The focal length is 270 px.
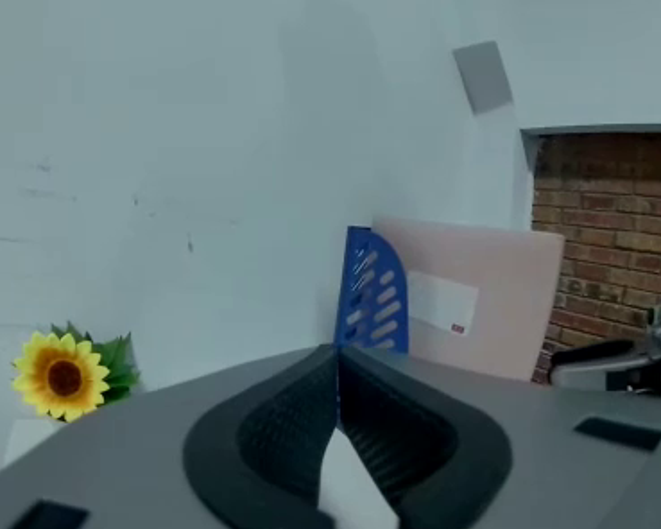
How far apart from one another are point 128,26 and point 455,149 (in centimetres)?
81.9

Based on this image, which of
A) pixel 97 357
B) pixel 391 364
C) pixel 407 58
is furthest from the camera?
pixel 407 58

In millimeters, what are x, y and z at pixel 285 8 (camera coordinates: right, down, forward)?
(-78, -429, 330)

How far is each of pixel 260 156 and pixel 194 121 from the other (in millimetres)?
111

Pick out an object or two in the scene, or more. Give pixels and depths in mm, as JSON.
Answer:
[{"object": "folder", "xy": [473, 296], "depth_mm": 271}]

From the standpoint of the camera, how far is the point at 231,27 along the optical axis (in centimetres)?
29.6

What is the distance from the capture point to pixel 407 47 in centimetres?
51.7

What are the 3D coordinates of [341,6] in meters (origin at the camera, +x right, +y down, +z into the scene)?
(0.022, -0.505, 0.387)

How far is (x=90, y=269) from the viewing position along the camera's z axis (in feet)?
0.910

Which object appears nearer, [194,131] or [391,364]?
[391,364]

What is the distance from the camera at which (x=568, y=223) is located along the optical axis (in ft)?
2.401

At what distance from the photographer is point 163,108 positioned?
0.283m

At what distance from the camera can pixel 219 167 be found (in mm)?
350

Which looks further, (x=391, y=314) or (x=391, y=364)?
(x=391, y=314)

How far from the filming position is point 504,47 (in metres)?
0.553

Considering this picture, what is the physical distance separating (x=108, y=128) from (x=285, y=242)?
0.306 m

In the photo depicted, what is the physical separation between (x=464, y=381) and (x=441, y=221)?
73.2 cm

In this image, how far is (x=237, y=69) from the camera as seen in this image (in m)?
0.322
